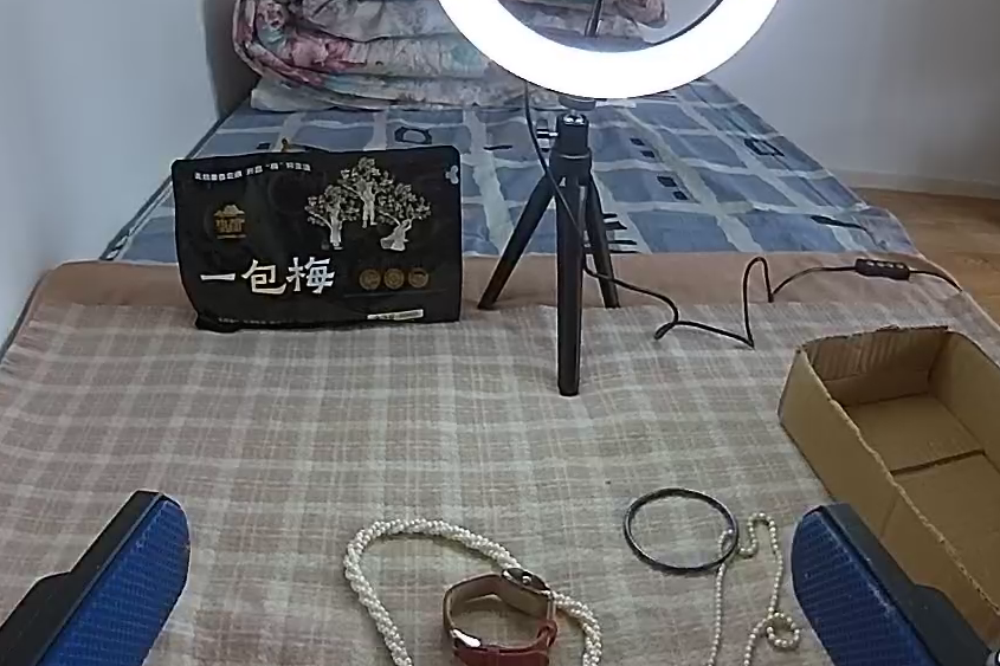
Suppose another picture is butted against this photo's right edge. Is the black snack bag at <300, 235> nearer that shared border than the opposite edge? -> No.
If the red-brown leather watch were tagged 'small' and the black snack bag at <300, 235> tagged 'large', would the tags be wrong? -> No.
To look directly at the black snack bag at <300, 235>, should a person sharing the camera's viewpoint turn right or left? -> Left.
